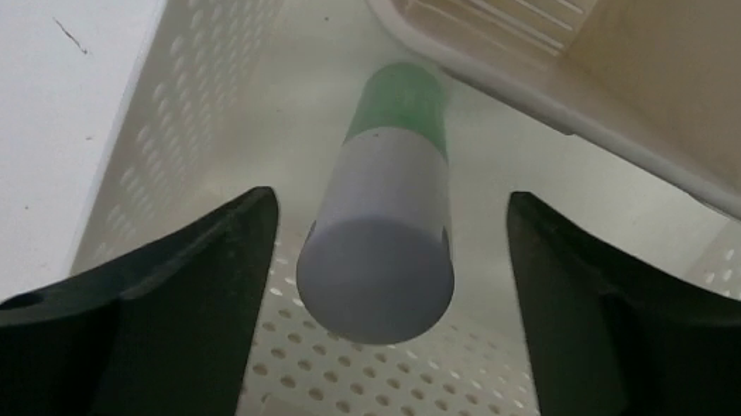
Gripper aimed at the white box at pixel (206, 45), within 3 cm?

No.

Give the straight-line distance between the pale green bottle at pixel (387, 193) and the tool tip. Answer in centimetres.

5.1 cm.

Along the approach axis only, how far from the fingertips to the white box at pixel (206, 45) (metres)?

Close to 0.026 m.

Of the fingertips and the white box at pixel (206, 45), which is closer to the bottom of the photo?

The fingertips are closer to the bottom edge than the white box at pixel (206, 45).

